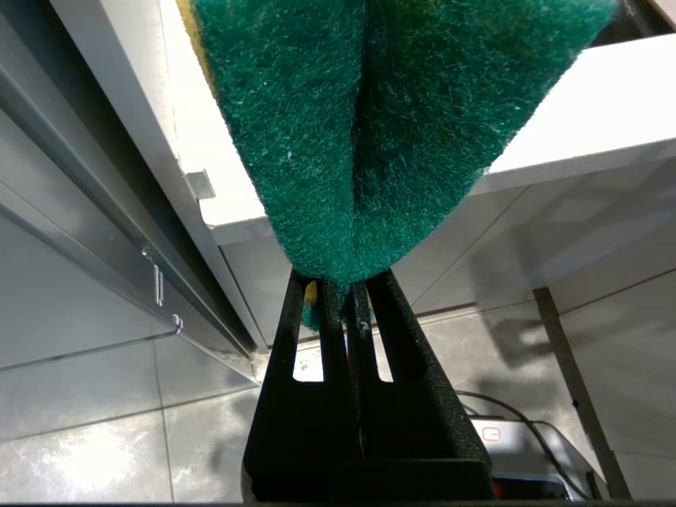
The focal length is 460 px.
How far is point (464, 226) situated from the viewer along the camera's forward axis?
23.27 inches

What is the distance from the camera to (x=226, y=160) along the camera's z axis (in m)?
0.38

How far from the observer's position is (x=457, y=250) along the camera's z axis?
0.69 m

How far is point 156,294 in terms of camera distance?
1.254 ft

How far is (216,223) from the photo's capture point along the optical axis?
37.0cm

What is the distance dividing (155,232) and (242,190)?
0.08 meters

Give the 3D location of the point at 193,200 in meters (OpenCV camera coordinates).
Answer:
(-0.115, -0.043, 0.360)

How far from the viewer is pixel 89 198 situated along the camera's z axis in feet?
0.86

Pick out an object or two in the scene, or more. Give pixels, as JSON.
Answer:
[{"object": "green scouring sponge", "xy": [384, 105]}]

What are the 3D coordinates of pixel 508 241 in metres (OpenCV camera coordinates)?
(0.254, -0.018, 0.709)

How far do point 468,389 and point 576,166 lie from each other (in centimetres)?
85.2

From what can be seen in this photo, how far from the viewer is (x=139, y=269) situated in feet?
1.13

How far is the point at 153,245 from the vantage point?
352mm
